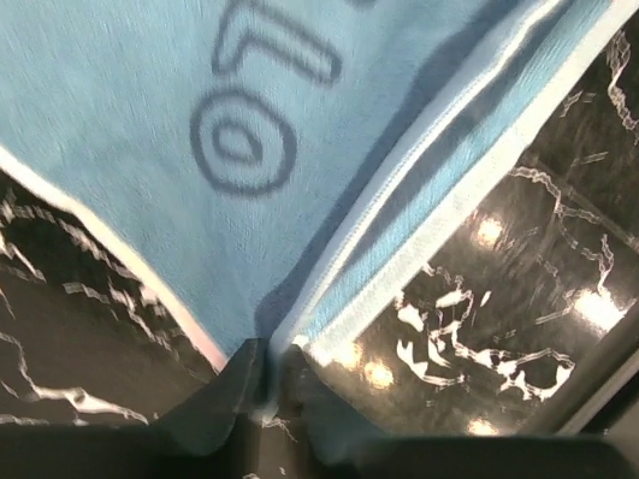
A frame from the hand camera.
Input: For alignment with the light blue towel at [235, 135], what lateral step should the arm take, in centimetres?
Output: Probably 1.5 centimetres to the left.
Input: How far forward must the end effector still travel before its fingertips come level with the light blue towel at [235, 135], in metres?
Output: Looks like 0.081 metres.
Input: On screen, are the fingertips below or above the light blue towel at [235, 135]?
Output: In the picture, the fingertips are below the light blue towel at [235, 135].
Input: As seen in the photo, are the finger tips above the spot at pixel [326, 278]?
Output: No.
